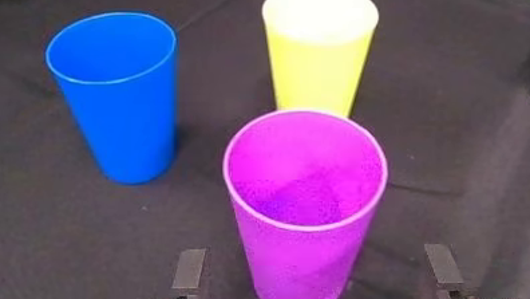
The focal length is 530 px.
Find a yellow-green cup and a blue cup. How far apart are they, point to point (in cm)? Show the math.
Yellow-green cup: at (320, 47), depth ~ 27.2 cm
Blue cup: at (114, 94), depth ~ 24.7 cm
Difference across the image ~ 10.1 cm
Depth difference = 27.2 - 24.7 = 2.5 cm
Total distance = sqrt(difference across the image**2 + depth difference**2) = sqrt(10.1**2 + 2.5**2) = 10.4 cm
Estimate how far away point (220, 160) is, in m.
0.32
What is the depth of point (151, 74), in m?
0.25
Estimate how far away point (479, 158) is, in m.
0.32
